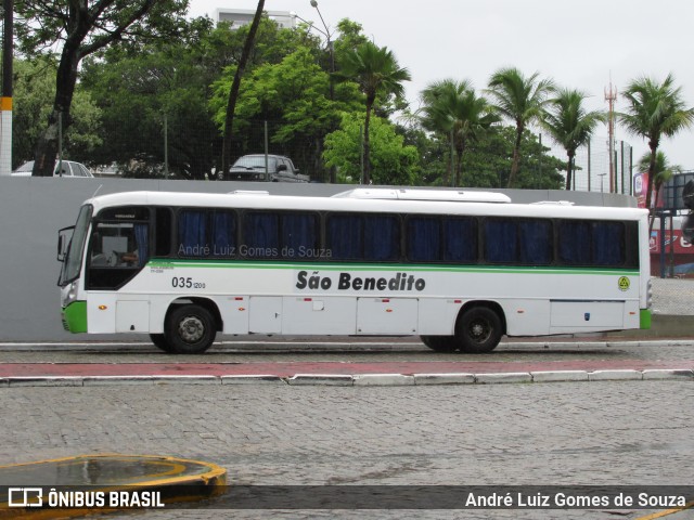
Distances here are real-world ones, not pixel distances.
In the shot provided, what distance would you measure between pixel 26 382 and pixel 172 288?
20.9 ft

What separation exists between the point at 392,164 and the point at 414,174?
3.67 ft

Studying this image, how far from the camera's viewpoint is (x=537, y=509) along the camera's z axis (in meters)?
7.18

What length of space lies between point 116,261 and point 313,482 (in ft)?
41.4

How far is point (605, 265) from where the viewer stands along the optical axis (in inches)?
891

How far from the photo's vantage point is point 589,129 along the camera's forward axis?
3231 centimetres

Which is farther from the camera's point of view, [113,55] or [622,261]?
[113,55]

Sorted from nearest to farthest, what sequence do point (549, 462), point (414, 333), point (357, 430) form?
point (549, 462) < point (357, 430) < point (414, 333)

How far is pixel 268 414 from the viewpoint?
12.2 meters

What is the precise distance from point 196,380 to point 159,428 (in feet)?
11.8

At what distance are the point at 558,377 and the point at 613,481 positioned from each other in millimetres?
7974

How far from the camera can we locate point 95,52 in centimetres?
3534

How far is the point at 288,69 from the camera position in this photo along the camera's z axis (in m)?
62.8

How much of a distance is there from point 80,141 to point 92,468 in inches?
2004

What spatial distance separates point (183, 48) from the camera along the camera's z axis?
127 ft

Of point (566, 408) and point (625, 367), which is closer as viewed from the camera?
point (566, 408)

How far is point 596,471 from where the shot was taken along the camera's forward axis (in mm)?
8789

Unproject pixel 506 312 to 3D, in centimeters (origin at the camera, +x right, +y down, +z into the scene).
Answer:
(330, 109, 2200)

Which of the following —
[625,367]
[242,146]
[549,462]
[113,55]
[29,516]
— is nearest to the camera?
[29,516]

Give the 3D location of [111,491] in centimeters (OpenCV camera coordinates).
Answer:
(-156, 153, 704)

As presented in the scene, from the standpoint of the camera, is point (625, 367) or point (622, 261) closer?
point (625, 367)

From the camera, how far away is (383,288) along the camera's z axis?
21344 millimetres

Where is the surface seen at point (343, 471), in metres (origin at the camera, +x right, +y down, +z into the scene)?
(-0.03, 1.77, 8.89)
